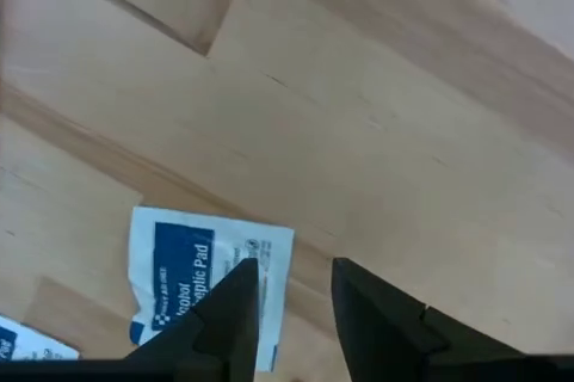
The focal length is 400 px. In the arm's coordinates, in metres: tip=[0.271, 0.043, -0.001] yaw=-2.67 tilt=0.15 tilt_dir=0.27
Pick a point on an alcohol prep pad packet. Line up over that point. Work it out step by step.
Alcohol prep pad packet: pixel (187, 246)
Where the gripper would land: (307, 265)
Error right in the picture ~ -0.037 m
Error up in the picture ~ 0.004 m
Picture right, in the arm's axes = (cos(yaw), sin(yaw)) = (cos(-2.67), sin(-2.67)) = (-0.891, -0.454)
Picture up, in the arm's axes = (-sin(yaw), cos(yaw)) = (0.454, -0.891)
Move = error right * picture right + error up * picture up = -0.037 * (-0.891, -0.454) + 0.004 * (0.454, -0.891) = (0.035, 0.013) m
New position = tip + move = (0.271, 0.043) + (0.035, 0.013) = (0.306, 0.056) m
Distance to move = sqrt(0.035**2 + 0.013**2) = 0.037 m
Lined up before moving (within 0.02 m)? 0.037 >= 0.02, so no
